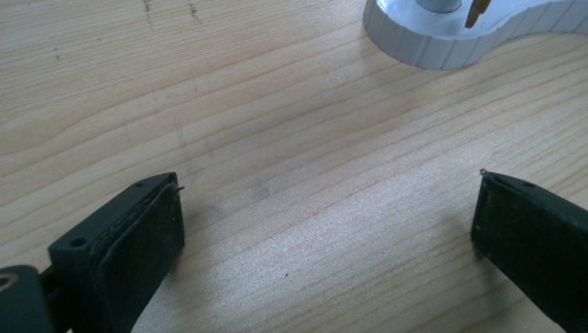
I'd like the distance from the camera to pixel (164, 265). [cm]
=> 7.8
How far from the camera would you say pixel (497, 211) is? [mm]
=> 75
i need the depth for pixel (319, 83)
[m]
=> 0.125
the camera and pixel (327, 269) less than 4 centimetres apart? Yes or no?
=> no
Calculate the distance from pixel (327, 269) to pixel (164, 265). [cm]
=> 4.7
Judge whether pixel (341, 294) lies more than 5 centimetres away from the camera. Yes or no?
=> yes
